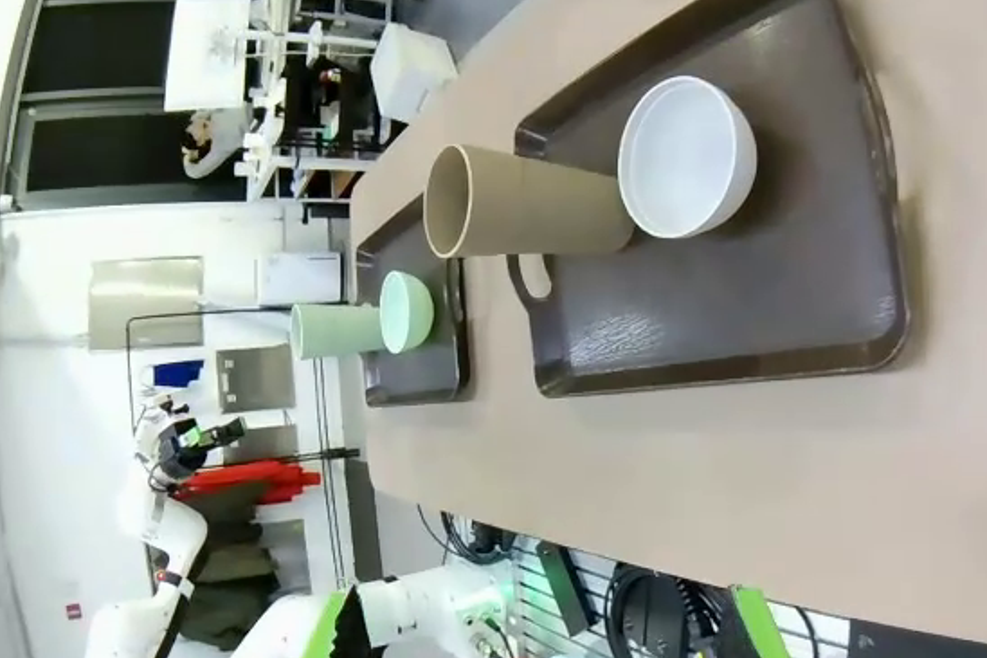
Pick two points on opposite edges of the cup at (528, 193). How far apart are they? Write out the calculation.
Physical size: about 7.5 cm
Edge pixels: (528, 159), (528, 253)
Size in pixels = 253 - 159 = 94 px
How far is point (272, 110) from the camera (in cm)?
261.9
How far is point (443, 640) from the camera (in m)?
1.08
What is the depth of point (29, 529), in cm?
348.3
